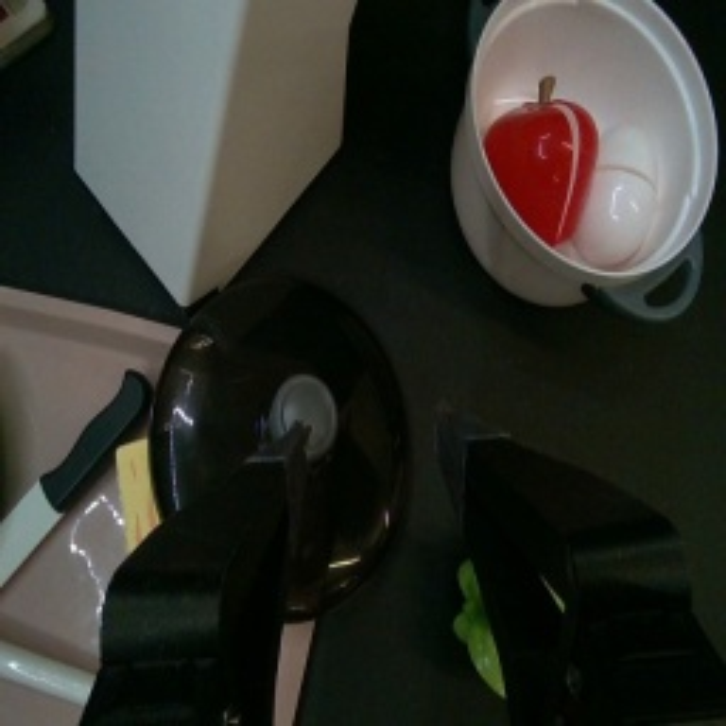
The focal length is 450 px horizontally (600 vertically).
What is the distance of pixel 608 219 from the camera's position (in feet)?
0.692

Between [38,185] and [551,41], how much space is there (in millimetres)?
263

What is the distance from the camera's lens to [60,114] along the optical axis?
222 millimetres

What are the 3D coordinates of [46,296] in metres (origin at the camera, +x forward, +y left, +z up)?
(0.203, 0.147, 0.024)

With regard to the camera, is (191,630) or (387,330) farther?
(387,330)

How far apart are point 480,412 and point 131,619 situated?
18.0 cm

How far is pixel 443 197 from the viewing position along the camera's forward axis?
239 mm

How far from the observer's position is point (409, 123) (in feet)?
0.800

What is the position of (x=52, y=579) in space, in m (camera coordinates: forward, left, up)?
(0.186, 0.132, -0.068)

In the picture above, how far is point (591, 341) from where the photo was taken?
23.3cm

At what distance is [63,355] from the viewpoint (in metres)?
0.200

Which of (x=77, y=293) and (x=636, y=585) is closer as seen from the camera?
(x=636, y=585)

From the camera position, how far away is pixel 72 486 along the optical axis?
0.182 metres

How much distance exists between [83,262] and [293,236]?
10.0cm

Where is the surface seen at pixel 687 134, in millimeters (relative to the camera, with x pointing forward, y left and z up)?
(207, -152, 82)

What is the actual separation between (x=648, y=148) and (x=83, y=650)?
31.2 centimetres

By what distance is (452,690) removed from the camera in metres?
0.197

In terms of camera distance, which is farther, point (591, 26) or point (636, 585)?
point (591, 26)

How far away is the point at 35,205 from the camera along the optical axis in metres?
0.213

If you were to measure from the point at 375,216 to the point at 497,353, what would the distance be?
8.2cm

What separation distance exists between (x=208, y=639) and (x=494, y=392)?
0.181 m
